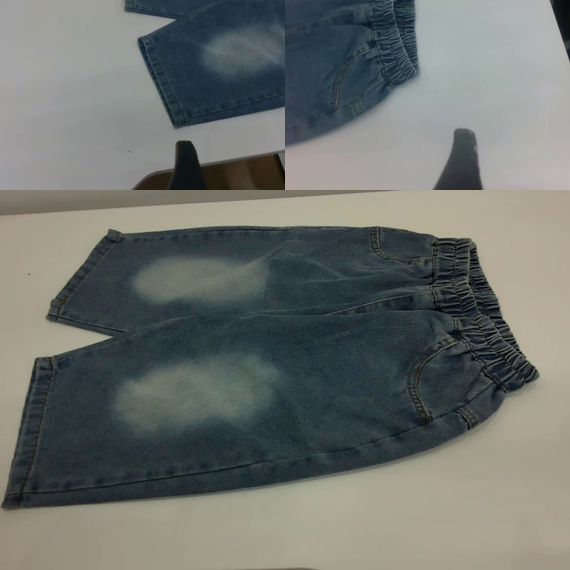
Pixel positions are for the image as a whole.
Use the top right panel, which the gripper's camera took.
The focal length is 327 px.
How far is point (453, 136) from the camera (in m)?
0.433
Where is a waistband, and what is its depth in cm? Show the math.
Location: (395, 28)
Endpoints: (372, 26), (413, 24)
Size in pixels = sqrt((413 - 372)^2 + (26 - 24)^2) = 41 px
Physical size ≈ 6.6 cm
Distance = focal length * physical size / size in pixels = 327 * 6.6 / 41 = 52.6 cm
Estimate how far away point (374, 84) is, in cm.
45.6
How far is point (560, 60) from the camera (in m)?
0.486
